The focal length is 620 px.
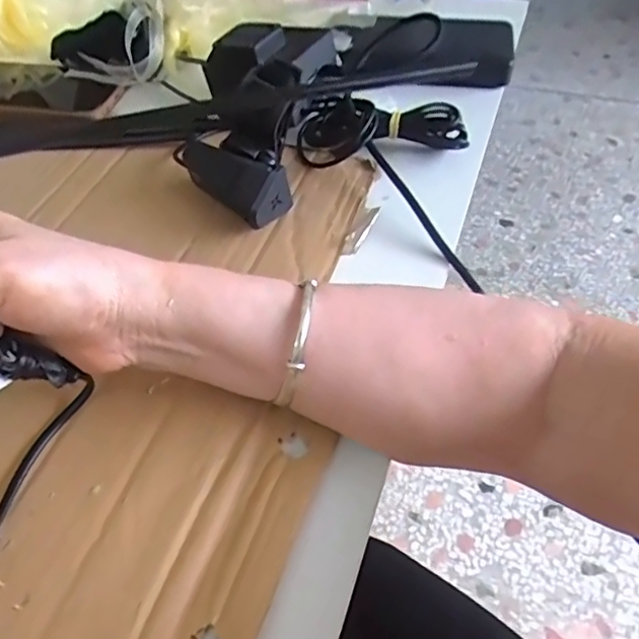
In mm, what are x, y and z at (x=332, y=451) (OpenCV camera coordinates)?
(6, 64, 299)

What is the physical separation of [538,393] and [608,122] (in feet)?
5.986

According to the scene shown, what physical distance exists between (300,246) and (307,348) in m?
0.133

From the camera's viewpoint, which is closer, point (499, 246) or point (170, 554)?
point (170, 554)

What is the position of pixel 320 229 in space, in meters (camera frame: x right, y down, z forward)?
(0.000, -0.058, 0.399)

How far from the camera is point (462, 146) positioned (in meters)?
0.434

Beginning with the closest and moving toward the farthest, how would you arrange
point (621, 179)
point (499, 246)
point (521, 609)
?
point (521, 609), point (499, 246), point (621, 179)

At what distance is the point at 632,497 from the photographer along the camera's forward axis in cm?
26.1

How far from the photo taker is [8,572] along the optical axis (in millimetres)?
265

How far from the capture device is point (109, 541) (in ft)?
0.899

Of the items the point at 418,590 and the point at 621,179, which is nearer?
the point at 418,590

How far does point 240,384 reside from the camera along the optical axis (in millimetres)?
286

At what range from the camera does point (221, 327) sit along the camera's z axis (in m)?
0.271

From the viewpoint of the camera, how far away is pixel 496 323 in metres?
0.271

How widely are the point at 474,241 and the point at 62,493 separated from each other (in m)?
1.355

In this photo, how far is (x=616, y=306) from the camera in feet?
4.483

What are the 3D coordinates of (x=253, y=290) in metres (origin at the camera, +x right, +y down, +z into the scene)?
(-0.030, -0.013, 0.277)

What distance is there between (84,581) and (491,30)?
0.488 metres

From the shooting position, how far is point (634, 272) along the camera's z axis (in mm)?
1425

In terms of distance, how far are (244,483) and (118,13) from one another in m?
0.435

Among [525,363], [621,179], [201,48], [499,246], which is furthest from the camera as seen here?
[621,179]

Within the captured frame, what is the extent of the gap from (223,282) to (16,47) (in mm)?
442

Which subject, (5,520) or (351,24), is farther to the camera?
(351,24)
